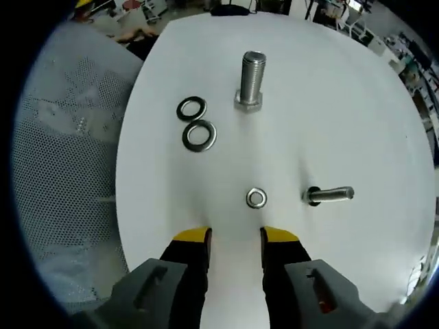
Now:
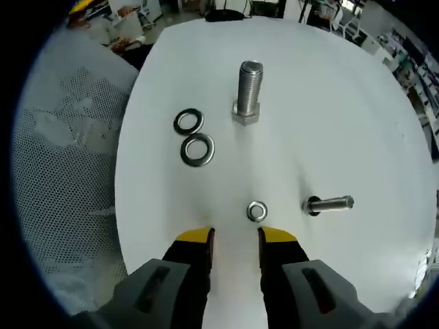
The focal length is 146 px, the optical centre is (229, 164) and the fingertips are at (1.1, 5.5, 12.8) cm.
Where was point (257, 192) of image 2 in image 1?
[258, 180]
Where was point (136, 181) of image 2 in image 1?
[137, 168]
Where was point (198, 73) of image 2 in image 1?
[202, 63]
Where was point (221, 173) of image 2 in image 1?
[222, 159]
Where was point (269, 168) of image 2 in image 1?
[270, 156]
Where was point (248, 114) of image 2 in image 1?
[251, 103]
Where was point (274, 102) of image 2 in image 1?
[276, 93]
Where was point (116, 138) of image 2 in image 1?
[118, 127]
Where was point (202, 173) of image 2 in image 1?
[203, 158]
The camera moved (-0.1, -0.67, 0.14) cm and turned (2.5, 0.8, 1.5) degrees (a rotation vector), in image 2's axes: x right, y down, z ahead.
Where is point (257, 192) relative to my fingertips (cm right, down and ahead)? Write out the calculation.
Same point in image 1: (258, 180)
Lens distortion: small
With the camera's turn undone = (258, 180) rotated by (-2.5, -0.8, -1.5) degrees = (257, 186)
Parallax in y = 186 - 192 = -6 px, too small to triangulate
Depth by eye ≈ 13.2 cm
Right of the camera = (x - centre x) · depth / focal length = (257 - 229) · 13.2 / 146 = 2.5 cm
Down from the camera = (y - centre y) · depth / focal length = (192 - 164) · 13.2 / 146 = 2.5 cm
From the fingertips = (right, down, depth) - fingertips = (2.5, 2.5, 13.2) - (1.1, 5.5, 12.8) = (1.4, -3.0, 0.4) cm
Between the fingers? no
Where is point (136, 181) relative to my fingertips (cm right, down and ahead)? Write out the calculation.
Same point in image 1: (137, 168)
Lens distortion: too large to triangulate
Depth by eye ≈ 13.7 cm
Right of the camera ≈ -10.4 cm
Down from the camera ≈ 1.9 cm
From the fingertips = (right, down, depth) - fingertips = (-10.4, 1.9, 13.7) - (1.1, 5.5, 12.8) = (-11.5, -3.6, 0.9) cm
Between the fingers? no
